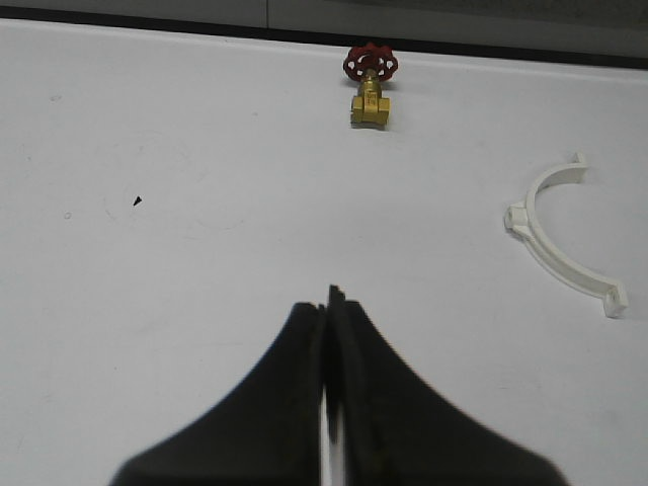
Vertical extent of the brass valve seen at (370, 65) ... 40 mm
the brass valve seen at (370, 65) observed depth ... 483 mm
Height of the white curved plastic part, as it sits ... 18 mm
